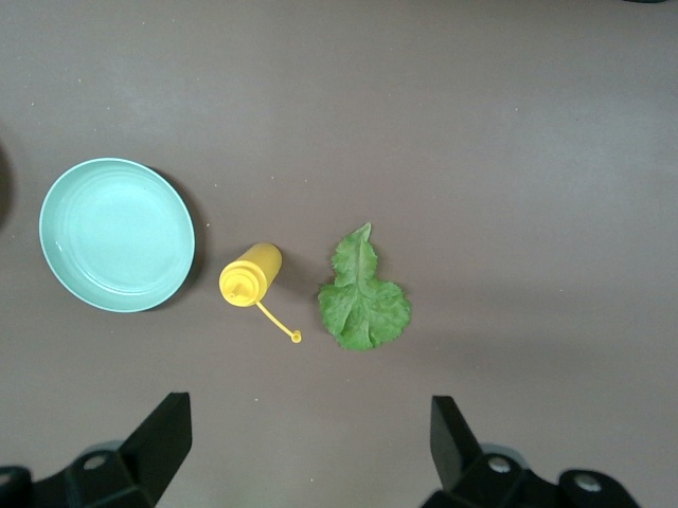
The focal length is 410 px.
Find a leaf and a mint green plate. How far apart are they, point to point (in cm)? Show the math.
Leaf: pixel (366, 311), depth ≈ 54.5 cm
Mint green plate: pixel (117, 227), depth ≈ 53.5 cm
Difference across the image ≈ 34.6 cm
Depth difference = 54.5 − 53.5 = 1.0 cm
Distance = √(difference across the image² + depth difference²) = √(34.6² + 1.0²) = 34.6 cm
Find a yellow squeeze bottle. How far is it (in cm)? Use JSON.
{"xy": [246, 279], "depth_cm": 39.6}
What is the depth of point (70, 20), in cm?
49.5
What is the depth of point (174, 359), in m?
0.575
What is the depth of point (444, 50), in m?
0.495
